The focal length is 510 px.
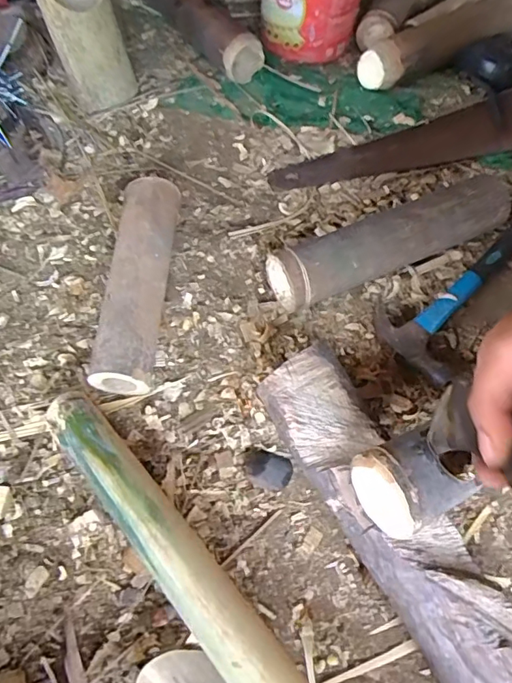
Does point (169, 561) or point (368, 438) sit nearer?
point (169, 561)

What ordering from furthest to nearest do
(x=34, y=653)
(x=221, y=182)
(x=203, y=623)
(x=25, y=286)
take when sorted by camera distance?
(x=221, y=182), (x=25, y=286), (x=34, y=653), (x=203, y=623)

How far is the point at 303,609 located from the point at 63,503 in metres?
0.21

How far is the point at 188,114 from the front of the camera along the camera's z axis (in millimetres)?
646

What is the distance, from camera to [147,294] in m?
0.46

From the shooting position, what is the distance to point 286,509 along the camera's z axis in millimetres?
416

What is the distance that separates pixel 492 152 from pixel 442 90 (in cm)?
12.4

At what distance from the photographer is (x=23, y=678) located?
354 mm

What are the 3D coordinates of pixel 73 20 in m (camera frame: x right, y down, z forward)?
(-0.193, -0.339, 0.540)

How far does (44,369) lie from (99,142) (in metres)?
0.29

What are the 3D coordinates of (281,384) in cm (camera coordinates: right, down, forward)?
(2.1, 3.6, 42.0)

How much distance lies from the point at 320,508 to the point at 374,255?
23.7 cm

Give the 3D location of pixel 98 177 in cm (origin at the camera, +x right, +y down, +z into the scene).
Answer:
(-18.2, -18.9, 58.5)

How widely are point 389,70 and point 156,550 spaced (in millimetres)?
597

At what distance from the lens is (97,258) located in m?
0.53

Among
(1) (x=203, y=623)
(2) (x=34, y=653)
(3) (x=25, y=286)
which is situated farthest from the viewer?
(3) (x=25, y=286)

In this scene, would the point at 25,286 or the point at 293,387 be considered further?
the point at 25,286

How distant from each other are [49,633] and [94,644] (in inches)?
1.40

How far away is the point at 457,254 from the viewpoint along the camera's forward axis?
21.99 inches

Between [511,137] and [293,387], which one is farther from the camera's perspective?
[511,137]

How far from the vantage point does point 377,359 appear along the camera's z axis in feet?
1.60

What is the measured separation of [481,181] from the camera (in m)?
0.54

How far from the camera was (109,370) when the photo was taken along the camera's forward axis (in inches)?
16.62
